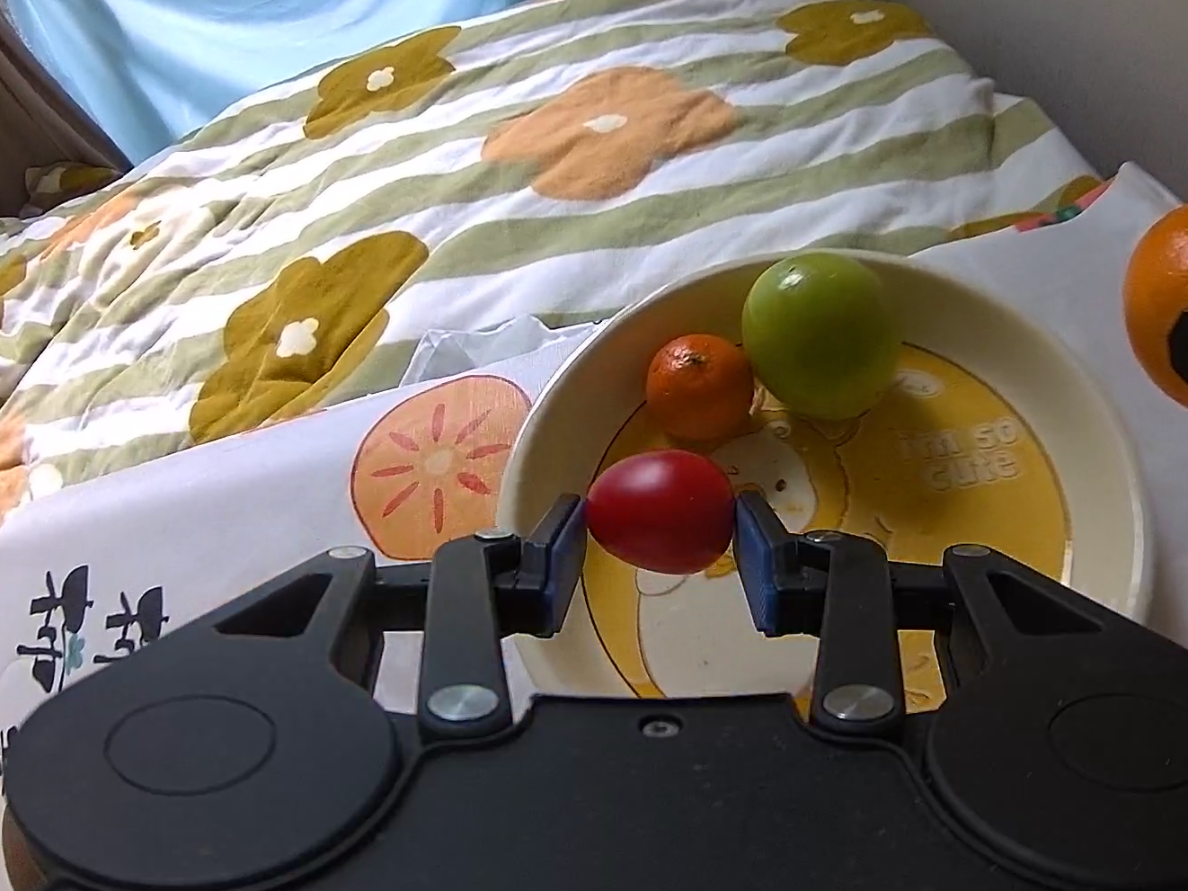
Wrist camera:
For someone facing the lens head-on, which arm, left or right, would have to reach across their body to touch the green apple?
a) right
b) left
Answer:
a) right
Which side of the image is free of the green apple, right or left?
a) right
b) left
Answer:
b) left
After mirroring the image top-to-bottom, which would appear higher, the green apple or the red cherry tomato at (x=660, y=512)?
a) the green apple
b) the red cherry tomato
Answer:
b) the red cherry tomato
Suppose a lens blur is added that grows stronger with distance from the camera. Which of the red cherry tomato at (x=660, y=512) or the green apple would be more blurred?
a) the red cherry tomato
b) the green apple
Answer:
b) the green apple
